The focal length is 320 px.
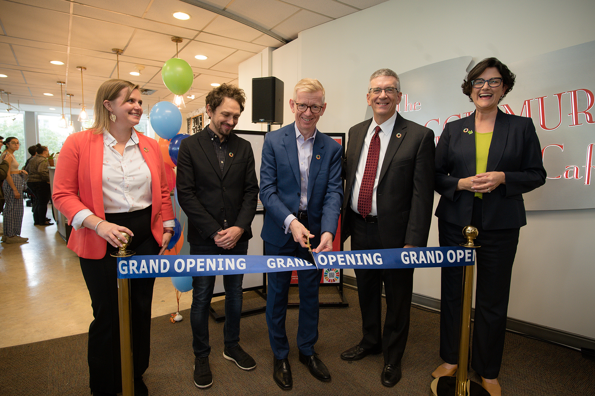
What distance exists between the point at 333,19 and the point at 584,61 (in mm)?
2683

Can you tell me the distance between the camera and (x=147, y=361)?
183cm

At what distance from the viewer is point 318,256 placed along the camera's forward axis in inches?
59.5

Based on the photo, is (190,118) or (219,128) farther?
(190,118)

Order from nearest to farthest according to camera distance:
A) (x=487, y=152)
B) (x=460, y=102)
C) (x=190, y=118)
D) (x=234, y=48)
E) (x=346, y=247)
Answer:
1. (x=487, y=152)
2. (x=460, y=102)
3. (x=346, y=247)
4. (x=234, y=48)
5. (x=190, y=118)

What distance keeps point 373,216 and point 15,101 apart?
1262 cm

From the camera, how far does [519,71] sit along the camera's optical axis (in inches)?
99.7

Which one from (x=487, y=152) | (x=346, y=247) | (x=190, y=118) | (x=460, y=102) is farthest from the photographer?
(x=190, y=118)

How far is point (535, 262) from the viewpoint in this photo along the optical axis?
8.45ft

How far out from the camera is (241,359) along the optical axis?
6.90ft

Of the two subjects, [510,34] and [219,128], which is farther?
[510,34]

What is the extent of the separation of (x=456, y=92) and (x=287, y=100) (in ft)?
8.32

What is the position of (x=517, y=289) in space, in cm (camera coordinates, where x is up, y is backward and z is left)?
(-77, -265, -184)

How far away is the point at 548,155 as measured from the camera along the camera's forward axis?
96.0 inches

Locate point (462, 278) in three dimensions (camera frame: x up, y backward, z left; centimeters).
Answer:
(-46, -180, -94)

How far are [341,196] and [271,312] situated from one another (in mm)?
835

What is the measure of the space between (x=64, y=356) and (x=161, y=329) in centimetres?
65

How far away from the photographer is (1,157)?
213 inches

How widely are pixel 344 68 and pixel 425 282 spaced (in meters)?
2.63

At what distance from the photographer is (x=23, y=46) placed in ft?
16.9

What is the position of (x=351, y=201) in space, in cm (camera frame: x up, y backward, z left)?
(-2, -203, -34)

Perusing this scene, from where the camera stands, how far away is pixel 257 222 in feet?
10.4

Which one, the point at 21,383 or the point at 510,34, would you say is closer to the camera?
the point at 21,383
